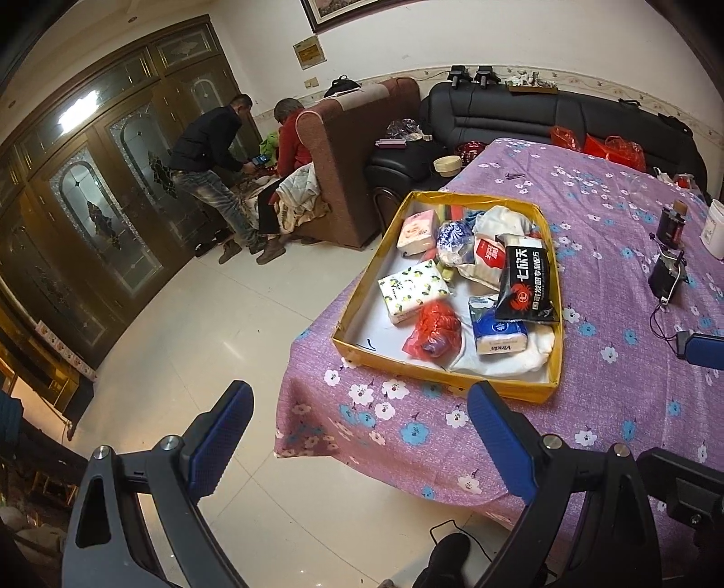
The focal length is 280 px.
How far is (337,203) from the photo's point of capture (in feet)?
5.010

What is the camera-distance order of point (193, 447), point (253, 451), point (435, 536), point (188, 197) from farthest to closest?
point (188, 197)
point (253, 451)
point (435, 536)
point (193, 447)

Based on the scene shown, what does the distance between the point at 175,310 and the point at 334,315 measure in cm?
226.4

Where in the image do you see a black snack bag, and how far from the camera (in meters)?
[525, 282], 0.254 meters

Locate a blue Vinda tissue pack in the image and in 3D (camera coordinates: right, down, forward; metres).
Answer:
(498, 332), at (0.135, 0.028, 0.249)

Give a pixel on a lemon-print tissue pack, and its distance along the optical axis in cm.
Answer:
(414, 289), 31.7 cm

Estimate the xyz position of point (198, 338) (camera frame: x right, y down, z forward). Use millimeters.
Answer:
(-1124, 238, 1678)

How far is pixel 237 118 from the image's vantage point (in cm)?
161.9

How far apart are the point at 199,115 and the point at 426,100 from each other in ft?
7.772

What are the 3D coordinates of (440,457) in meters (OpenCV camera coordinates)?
(0.074, 0.142, 0.223)

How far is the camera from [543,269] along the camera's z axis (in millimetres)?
251

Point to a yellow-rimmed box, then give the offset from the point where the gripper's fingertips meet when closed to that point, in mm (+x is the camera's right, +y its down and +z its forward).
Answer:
(446, 373), offset (78, 29, 109)

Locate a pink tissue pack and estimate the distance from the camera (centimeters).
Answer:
[416,230], 38.6 centimeters

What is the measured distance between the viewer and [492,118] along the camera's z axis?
123.0 cm

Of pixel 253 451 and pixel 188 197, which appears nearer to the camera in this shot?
pixel 253 451

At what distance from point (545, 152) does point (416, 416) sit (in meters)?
0.794

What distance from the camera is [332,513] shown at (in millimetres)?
812

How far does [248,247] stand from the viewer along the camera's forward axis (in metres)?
2.302

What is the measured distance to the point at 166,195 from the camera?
2191 millimetres

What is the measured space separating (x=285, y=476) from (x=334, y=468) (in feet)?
0.718

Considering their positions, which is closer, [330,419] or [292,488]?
[330,419]

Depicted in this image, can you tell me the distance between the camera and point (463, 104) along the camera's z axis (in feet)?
4.182

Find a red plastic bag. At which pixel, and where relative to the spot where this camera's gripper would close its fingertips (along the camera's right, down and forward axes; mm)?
(435, 325), offset (76, -12, 148)
